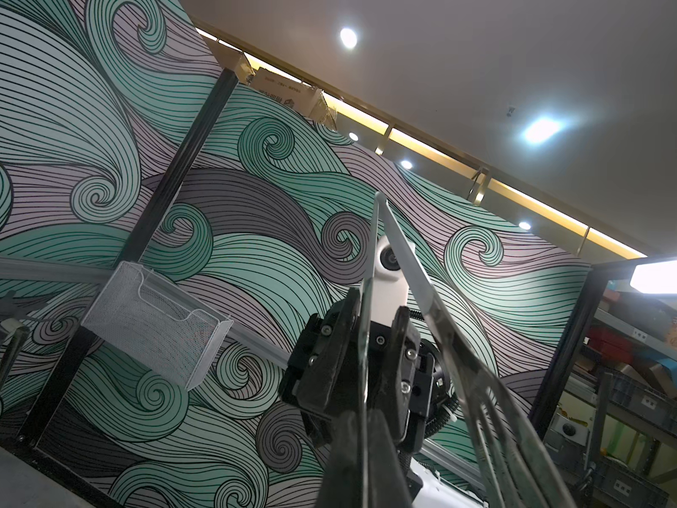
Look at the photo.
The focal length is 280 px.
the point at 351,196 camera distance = 70.8 cm
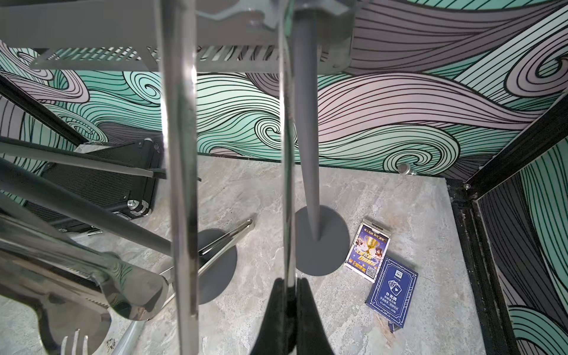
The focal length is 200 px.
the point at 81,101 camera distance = 55.4 cm
